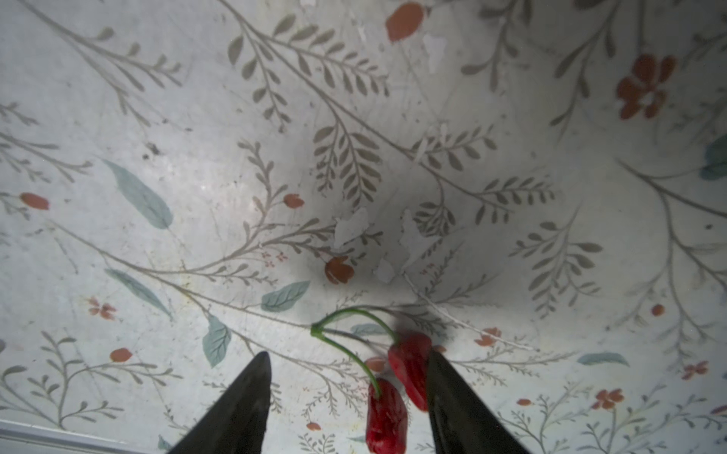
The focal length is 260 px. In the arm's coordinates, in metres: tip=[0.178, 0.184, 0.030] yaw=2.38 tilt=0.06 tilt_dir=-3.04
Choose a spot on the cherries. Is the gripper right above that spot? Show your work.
Cherries: at (409, 369)
Where the gripper would land: (345, 320)
Offset right in the image ~ 0.027 m
Offset up in the image ~ -0.011 m
Image right, in the arm's axes = (cos(yaw), sin(yaw)) = (cos(2.38), sin(2.38)) = (-0.724, 0.690)
Image up, in the arm's axes = (-sin(yaw), cos(yaw)) = (-0.690, -0.724)
Move = offset right * image right + offset up * image up = 0.027 * (-0.724, 0.690) + (-0.011) * (-0.690, -0.724) = (-0.012, 0.027) m
Target = tip + move = (0.178, 0.184) + (-0.012, 0.027) = (0.166, 0.211) m
Length of the move = sqrt((-0.012)**2 + 0.027**2) = 0.030 m
Lined up (within 0.02 m)? 0.030 >= 0.02, so no
